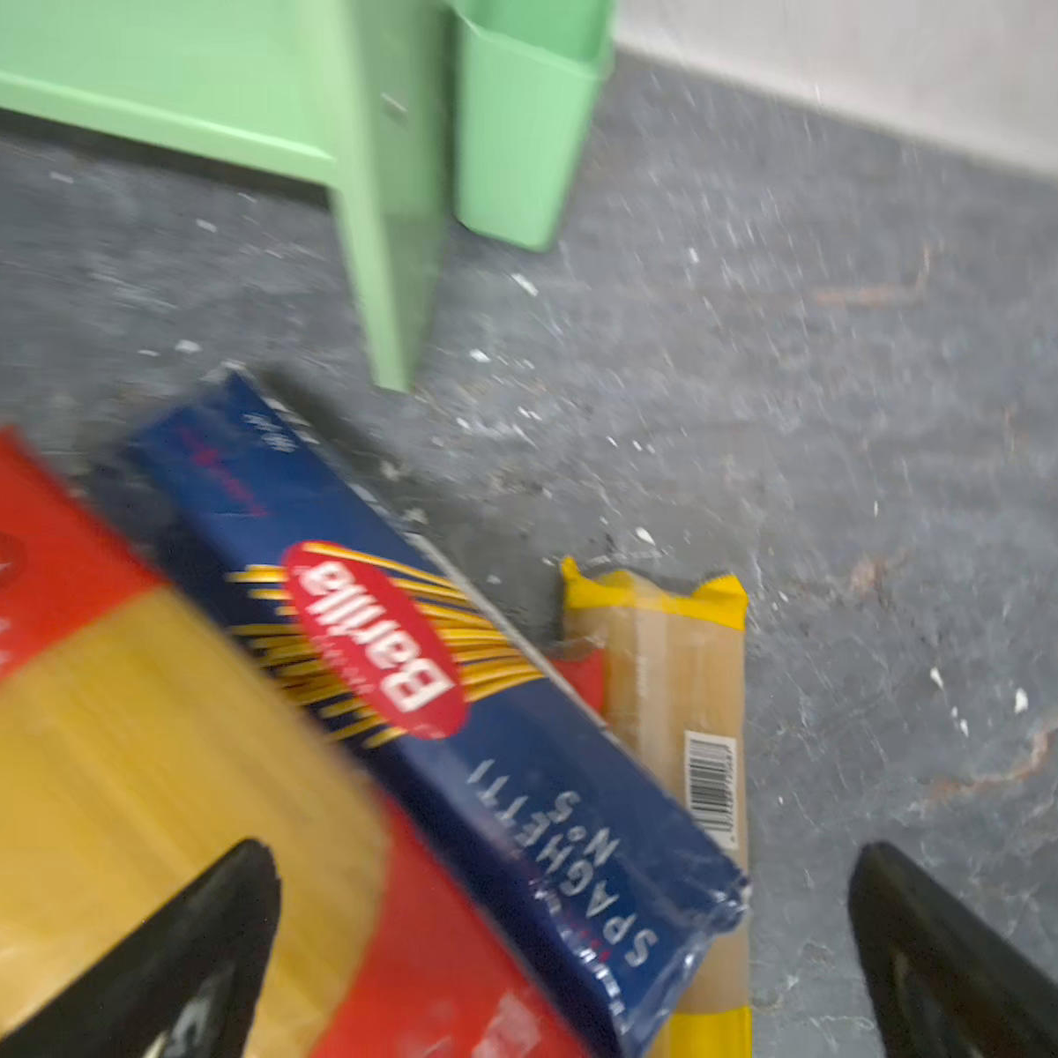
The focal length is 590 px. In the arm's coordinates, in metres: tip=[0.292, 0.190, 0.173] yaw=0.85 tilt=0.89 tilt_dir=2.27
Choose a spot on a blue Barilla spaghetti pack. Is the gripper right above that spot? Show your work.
Blue Barilla spaghetti pack: at (584, 861)
Spot straight below the gripper: (519, 839)
Error right in the image ≈ 0.019 m
Error up in the image ≈ -0.006 m
Image right, in the arm's axes = (cos(yaw), sin(yaw)) = (cos(0.85), sin(0.85)) = (0.660, 0.751)
Image up, in the arm's axes = (-sin(yaw), cos(yaw)) = (-0.751, 0.660)
Move = error right * image right + error up * image up = 0.019 * (0.660, 0.751) + (-0.006) * (-0.751, 0.660) = (0.017, 0.010) m
New position = tip + move = (0.292, 0.190) + (0.017, 0.010) = (0.309, 0.200) m
Distance to move = sqrt(0.017^2 + 0.010^2) = 0.01972 m
Lined up (within 0.02 m)? 0.01972 < 0.02, so yes
